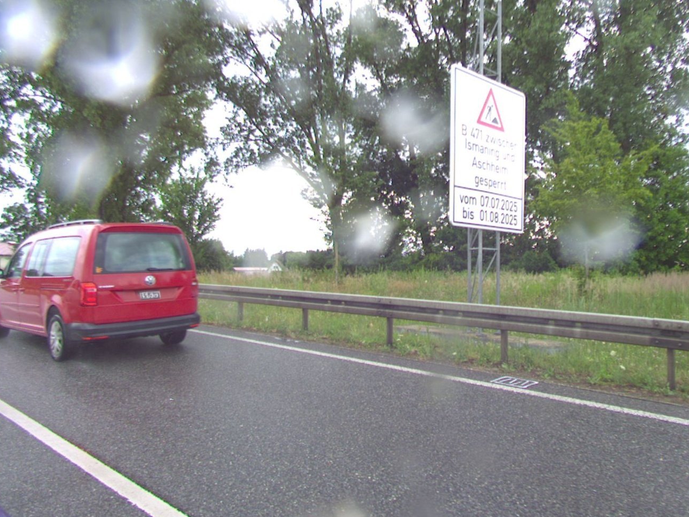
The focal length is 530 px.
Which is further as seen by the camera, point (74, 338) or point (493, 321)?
point (74, 338)

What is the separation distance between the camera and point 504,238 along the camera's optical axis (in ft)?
129

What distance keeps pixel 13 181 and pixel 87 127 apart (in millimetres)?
32545

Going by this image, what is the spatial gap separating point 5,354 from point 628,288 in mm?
13077

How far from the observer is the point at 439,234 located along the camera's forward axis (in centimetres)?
3540

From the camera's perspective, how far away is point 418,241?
38049 millimetres

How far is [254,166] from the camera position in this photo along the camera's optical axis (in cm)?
4399

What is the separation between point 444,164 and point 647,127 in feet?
46.5

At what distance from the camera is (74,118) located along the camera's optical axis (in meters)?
38.2

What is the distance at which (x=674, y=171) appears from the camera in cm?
2632

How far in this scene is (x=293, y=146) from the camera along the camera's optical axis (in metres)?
44.2

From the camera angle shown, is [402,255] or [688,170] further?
[402,255]

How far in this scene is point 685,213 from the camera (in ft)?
87.3

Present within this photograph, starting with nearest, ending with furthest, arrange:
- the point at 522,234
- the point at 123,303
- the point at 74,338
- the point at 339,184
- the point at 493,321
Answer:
the point at 123,303
the point at 493,321
the point at 74,338
the point at 522,234
the point at 339,184

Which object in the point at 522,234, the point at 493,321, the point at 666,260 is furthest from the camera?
the point at 666,260

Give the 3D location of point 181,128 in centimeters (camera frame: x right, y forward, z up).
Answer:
(-1470, 4975, 1152)

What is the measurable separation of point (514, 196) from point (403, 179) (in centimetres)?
3568

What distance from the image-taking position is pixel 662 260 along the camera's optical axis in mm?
26427

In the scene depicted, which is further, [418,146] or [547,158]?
[418,146]

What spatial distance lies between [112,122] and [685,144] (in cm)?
3922

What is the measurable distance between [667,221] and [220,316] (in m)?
27.0

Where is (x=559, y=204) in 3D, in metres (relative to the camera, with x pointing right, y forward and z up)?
(5.89, 13.99, 1.44)

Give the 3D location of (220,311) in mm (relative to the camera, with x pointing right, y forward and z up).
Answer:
(-1446, 6523, -611)
